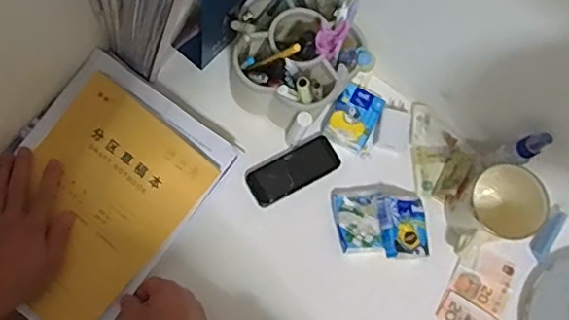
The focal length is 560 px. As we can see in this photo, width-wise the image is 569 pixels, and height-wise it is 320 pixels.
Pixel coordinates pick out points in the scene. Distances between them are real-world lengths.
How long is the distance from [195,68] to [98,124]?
0.543 feet

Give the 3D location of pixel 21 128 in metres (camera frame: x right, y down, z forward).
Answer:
(-0.312, -0.037, 0.633)

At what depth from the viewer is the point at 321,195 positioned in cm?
70.8

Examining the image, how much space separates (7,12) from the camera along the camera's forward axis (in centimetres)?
48.8

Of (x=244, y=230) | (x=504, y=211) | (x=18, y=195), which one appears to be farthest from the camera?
(x=504, y=211)

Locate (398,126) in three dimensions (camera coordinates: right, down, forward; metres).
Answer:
(0.141, -0.041, 0.750)

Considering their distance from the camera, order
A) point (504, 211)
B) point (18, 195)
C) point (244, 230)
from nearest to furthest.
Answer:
point (18, 195) < point (244, 230) < point (504, 211)

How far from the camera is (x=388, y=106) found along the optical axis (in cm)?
75.4

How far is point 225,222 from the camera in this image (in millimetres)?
685

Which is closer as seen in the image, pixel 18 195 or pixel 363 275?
pixel 18 195

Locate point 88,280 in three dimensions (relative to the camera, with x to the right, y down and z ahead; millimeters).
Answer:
(-223, 138, 610)

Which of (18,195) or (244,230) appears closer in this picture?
(18,195)

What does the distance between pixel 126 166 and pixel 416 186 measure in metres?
0.365

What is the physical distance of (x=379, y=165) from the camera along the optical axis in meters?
0.741

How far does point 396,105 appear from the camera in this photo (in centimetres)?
75.5

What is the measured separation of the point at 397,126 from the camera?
75.0cm

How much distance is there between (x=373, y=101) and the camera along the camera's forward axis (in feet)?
2.437

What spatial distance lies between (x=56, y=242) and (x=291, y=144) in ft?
1.019

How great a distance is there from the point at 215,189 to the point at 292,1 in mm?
241

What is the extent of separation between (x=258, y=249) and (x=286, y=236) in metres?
0.038

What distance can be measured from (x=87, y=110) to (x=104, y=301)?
0.220 m

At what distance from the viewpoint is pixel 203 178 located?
0.642 metres

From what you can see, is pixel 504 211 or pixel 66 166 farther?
pixel 504 211
